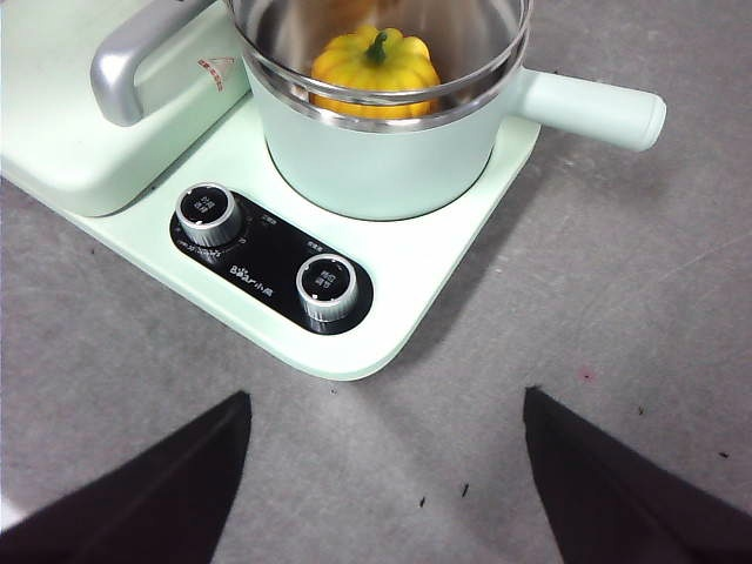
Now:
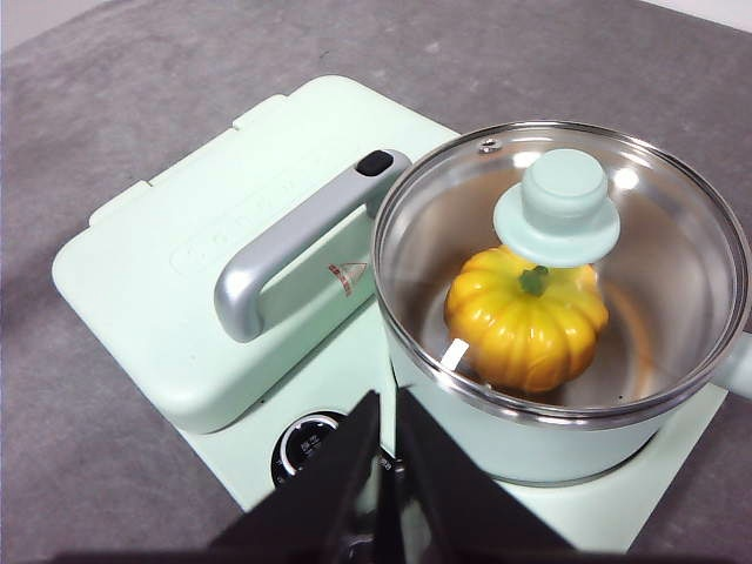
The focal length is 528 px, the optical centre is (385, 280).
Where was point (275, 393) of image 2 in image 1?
[164, 180]
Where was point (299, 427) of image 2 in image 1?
[190, 192]
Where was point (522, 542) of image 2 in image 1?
on the gripper
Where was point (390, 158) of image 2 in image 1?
out of view
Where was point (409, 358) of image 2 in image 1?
[275, 97]
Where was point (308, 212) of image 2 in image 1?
[170, 0]
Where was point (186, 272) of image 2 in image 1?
[57, 76]
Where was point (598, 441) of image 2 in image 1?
[427, 150]
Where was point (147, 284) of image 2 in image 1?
[20, 90]
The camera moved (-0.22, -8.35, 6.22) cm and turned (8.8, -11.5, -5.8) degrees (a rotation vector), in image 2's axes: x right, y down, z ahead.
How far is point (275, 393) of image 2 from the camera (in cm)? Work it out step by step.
Same point in image 1: (164, 180)
Lens distortion: small
Corrected for the turn = (164, 180) rotated by (-8.8, 11.5, 5.8) degrees = (289, 251)
Shift in y = 251 - 393 = -142 px
Pixels from centre = 251 - 280 = -29 px
Depth = (focal length * move down - pixels from centre * move ahead) / shift = (528 * (-8.35) - (-29) * 6.22) / (-142) = (-4408.8 - (-180.38)) / (-142) = -4228.42 / (-142) = 29.8 cm
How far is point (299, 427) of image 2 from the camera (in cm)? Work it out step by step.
Same point in image 1: (190, 192)
Lens distortion: small
Corrected for the turn = (190, 192) rotated by (-8.8, 11.5, 5.8) degrees = (311, 264)
Shift in y = 264 - 427 = -163 px
Pixels from centre = 264 - 280 = -16 px
Depth = (focal length * move down - pixels from centre * move ahead) / shift = (528 * (-8.35) - (-16) * 6.22) / (-163) = (-4408.8 - (-99.52)) / (-163) = -4309.28 / (-163) = 26.4 cm
